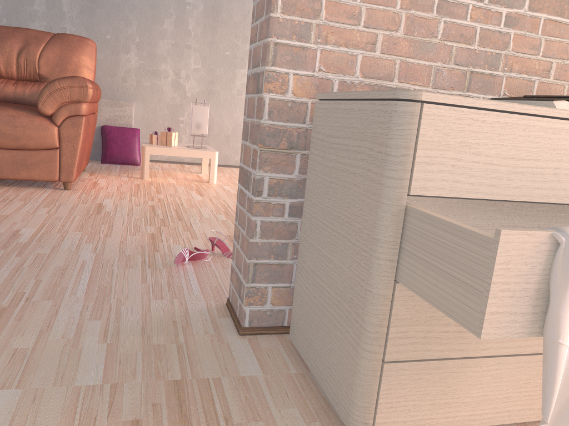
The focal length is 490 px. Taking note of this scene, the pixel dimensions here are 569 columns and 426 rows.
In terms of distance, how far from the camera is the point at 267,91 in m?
1.14

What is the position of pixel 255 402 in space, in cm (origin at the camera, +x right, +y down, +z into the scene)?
(-6, 37, 96)

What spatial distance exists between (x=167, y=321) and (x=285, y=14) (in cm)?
81

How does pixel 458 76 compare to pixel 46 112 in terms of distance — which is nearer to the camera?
pixel 458 76

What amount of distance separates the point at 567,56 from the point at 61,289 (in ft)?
5.10

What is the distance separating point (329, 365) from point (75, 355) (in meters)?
0.55

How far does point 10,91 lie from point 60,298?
2372mm

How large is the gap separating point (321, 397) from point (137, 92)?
402 cm

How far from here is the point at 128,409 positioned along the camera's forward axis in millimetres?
903

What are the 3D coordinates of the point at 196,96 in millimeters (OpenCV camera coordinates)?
(-821, -1092, 4622)

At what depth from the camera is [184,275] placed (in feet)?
5.39

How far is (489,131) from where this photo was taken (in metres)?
0.79

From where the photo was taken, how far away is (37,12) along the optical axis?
412 centimetres

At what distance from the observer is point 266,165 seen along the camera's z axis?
1174 millimetres

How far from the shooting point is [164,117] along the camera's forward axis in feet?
15.0

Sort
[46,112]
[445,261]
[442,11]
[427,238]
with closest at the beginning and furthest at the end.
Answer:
1. [445,261]
2. [427,238]
3. [442,11]
4. [46,112]

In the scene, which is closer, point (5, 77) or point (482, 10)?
point (482, 10)

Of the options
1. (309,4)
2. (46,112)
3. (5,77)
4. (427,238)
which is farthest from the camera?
(5,77)

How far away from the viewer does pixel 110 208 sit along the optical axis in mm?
2510

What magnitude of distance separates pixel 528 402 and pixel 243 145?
88cm

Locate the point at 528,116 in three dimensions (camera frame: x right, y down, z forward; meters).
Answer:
(0.40, -0.16, 0.81)

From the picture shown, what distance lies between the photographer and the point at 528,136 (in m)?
0.82

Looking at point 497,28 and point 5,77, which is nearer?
point 497,28
